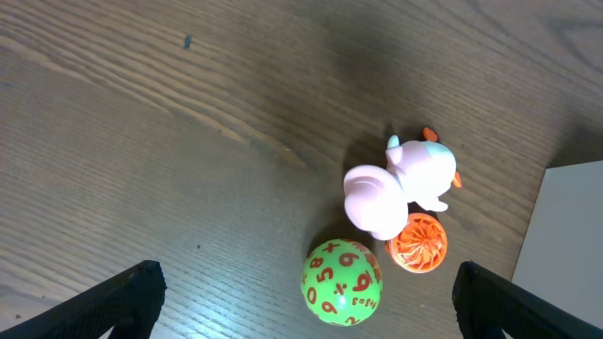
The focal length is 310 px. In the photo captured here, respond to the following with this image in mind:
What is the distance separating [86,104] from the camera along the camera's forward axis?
286mm

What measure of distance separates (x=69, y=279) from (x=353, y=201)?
0.842 feet

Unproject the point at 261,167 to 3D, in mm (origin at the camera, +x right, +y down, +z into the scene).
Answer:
(-40, -3, 291)

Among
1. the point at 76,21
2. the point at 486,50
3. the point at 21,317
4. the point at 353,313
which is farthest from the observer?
the point at 486,50

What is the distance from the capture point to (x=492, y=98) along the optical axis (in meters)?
0.320

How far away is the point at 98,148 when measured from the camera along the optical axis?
0.281 m

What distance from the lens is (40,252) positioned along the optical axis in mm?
266

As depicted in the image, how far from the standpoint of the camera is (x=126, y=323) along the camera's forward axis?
0.082 meters

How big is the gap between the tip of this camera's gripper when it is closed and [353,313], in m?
0.149

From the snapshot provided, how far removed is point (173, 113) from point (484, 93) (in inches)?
12.49

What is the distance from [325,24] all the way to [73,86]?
253mm

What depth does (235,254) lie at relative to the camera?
0.917 feet

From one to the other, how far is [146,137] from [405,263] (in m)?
0.263

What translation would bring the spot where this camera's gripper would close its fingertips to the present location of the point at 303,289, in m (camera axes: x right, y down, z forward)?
(0.001, 0.060, 0.144)

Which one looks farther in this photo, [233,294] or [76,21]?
[76,21]

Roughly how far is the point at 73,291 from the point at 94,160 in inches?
4.58

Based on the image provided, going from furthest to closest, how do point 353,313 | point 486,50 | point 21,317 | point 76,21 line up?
point 486,50
point 76,21
point 21,317
point 353,313

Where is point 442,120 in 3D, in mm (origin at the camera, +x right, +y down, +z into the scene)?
(142, -51, 312)

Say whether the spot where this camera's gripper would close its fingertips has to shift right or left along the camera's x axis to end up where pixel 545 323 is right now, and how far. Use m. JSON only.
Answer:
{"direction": "right", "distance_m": 0.050}

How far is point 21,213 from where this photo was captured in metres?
0.269

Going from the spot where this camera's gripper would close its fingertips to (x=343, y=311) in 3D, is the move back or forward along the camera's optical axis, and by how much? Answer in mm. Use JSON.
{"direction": "forward", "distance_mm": 125}

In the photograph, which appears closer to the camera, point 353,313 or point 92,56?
point 353,313

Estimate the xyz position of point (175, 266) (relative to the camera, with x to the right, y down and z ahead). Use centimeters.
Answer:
(-11.5, 8.7, 27.4)

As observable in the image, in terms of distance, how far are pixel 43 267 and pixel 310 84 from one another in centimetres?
29.3

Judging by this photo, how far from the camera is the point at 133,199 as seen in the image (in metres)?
0.278

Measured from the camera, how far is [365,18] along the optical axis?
1.050ft

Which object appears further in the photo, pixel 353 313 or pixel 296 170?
pixel 296 170
